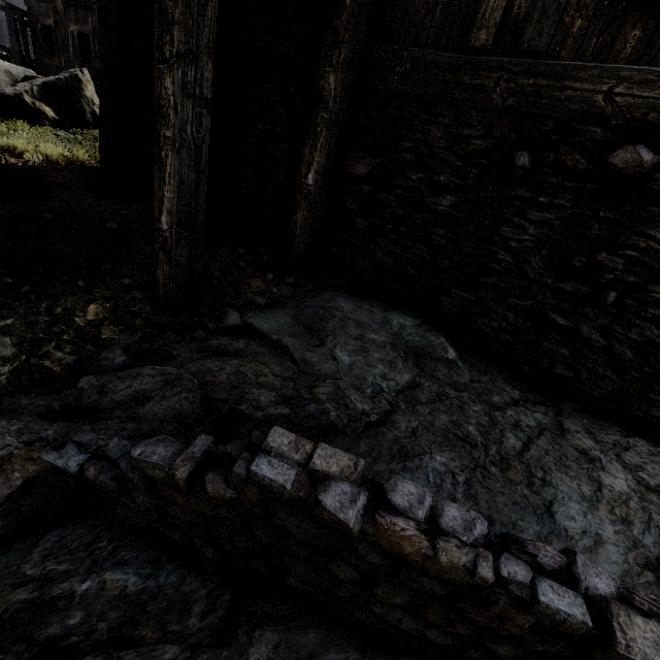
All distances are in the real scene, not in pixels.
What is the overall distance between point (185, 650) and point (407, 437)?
184 centimetres

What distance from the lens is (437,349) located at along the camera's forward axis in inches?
149

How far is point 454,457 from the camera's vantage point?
2.60m

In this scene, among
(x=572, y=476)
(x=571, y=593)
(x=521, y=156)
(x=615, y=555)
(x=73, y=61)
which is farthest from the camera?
(x=73, y=61)

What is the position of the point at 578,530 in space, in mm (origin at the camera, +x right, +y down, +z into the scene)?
(1719, 1390, 2287)

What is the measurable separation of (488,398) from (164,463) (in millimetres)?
3048

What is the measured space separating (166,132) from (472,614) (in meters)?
3.63

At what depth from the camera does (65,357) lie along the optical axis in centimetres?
266

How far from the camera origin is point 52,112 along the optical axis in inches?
336

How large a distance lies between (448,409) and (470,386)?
0.61 meters

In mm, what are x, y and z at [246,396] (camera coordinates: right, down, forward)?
(-648, 519, 2576)

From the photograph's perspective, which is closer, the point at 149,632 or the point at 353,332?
the point at 149,632

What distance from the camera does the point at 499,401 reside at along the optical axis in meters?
3.39

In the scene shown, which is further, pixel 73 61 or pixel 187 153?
pixel 73 61

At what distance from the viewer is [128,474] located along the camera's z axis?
1590 millimetres

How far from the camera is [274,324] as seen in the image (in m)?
3.58

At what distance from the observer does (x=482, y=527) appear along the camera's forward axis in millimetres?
1287

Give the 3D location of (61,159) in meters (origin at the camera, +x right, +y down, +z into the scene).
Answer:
(-5.16, -3.28, 6.34)

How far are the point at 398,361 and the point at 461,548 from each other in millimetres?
2375

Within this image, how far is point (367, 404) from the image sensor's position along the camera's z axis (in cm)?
279

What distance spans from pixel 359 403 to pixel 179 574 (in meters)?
1.61

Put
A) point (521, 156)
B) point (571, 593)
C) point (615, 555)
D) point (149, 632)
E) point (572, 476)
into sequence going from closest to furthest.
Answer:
point (571, 593), point (149, 632), point (615, 555), point (572, 476), point (521, 156)

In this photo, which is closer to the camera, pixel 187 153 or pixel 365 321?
pixel 187 153
